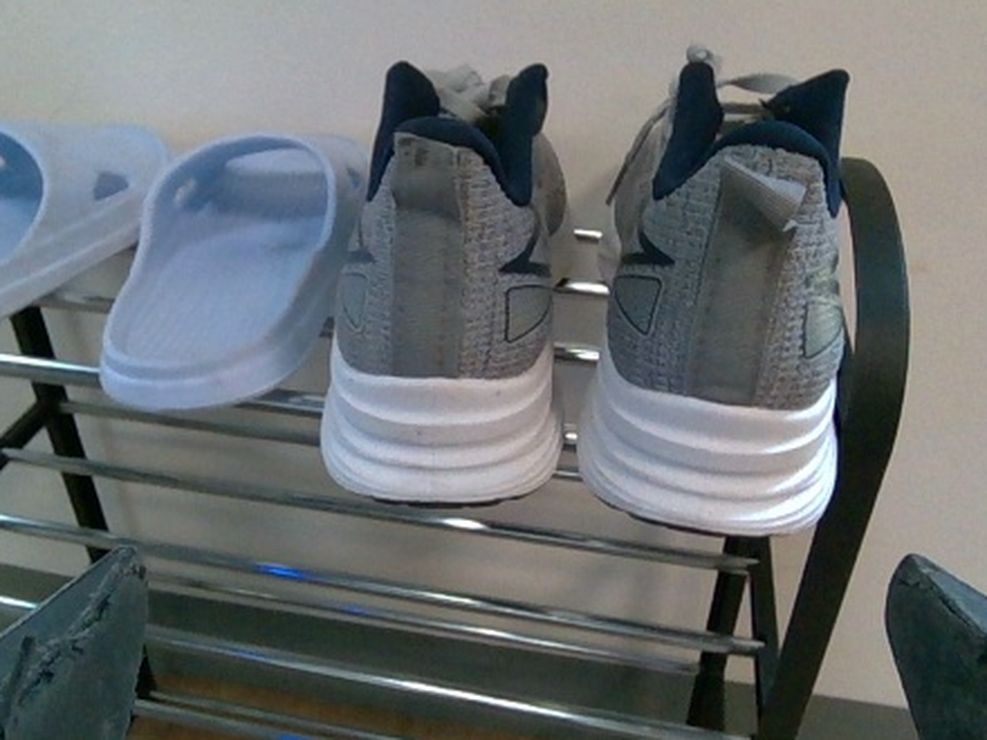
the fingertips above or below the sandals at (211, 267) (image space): below
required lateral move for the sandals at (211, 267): left
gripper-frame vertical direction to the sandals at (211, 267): down
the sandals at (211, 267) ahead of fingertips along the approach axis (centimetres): 29.1
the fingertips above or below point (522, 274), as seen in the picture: below
